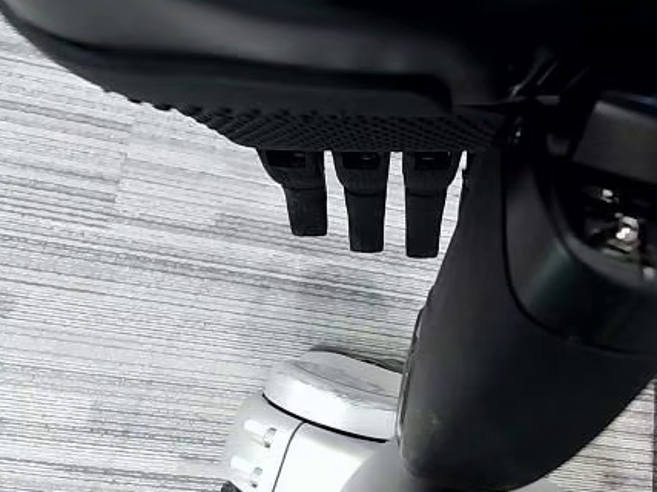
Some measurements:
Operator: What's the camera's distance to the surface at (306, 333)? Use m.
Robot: 0.515 metres from the camera.
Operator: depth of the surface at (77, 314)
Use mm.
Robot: 514 millimetres or so.
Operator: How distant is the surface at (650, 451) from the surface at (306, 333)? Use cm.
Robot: I'd say 42.7 centimetres.
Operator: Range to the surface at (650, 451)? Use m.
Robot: 0.507 metres, roughly.
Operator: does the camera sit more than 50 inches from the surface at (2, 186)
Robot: no
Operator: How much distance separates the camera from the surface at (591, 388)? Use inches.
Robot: About 2.3 inches.
